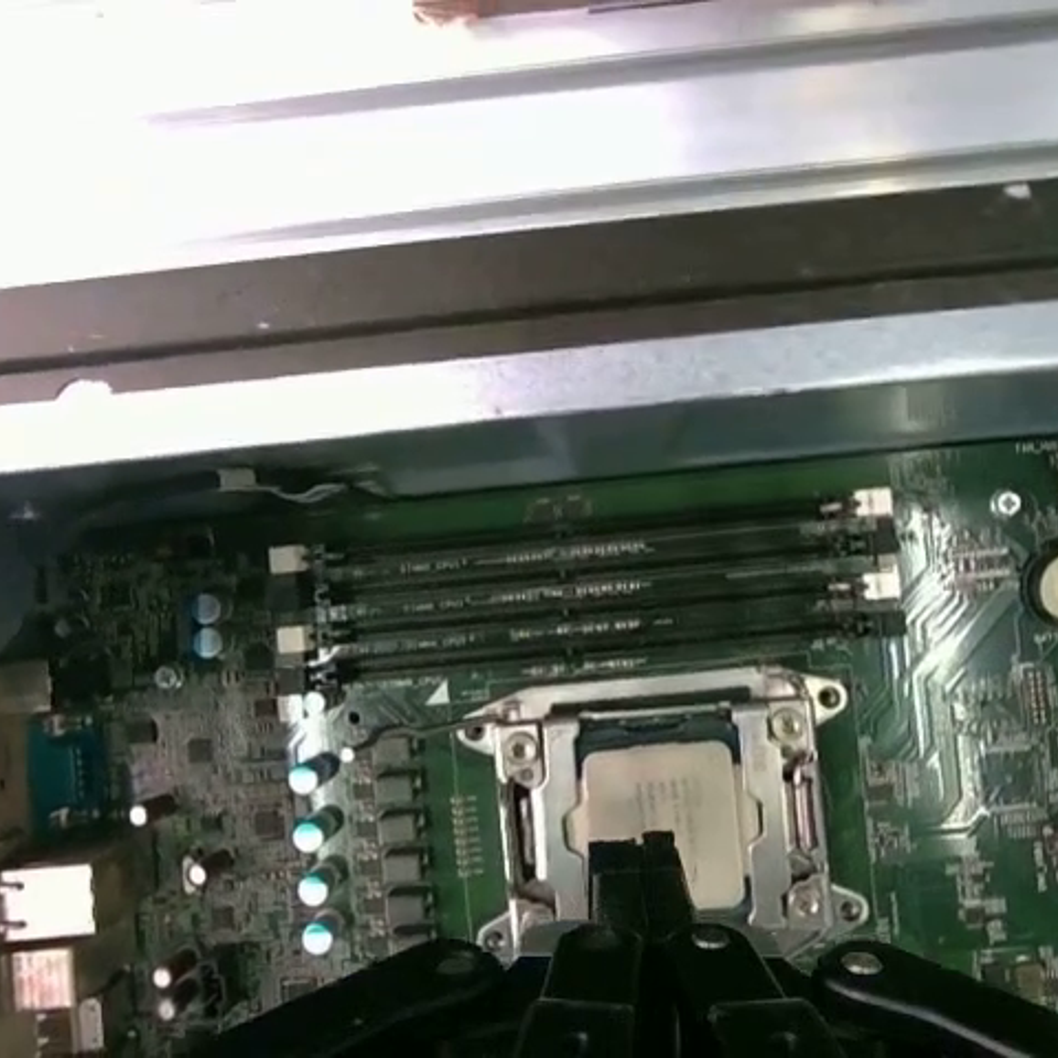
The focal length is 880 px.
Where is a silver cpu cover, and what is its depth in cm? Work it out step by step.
Position in the image: (704, 759)
Edge pixels: (503, 834), (821, 805)
Size in pixels = √((821 − 503)² + (834 − 805)²) = 319 px
Real size ≈ 8.2 cm
Distance = focal length × real size / size in pixels = 880 × 8.2 / 319 = 22.6 cm
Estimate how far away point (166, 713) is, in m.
0.235
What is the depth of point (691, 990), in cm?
10.1
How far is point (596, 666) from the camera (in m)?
0.232
